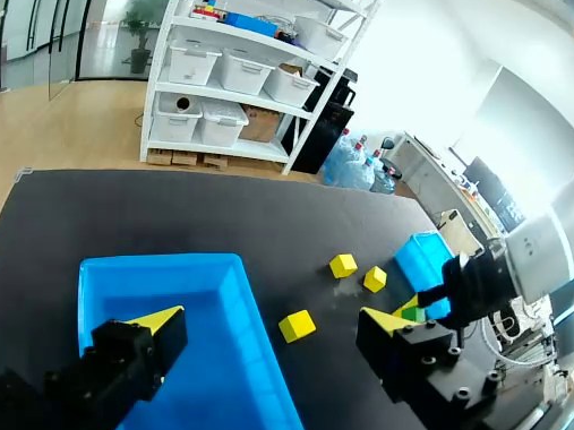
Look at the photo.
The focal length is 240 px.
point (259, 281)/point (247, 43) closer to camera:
point (259, 281)
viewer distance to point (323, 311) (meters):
0.33
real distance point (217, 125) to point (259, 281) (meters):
1.33
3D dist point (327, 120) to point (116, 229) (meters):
1.74
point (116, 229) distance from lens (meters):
0.27
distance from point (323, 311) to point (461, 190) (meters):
2.42
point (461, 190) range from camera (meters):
1.96
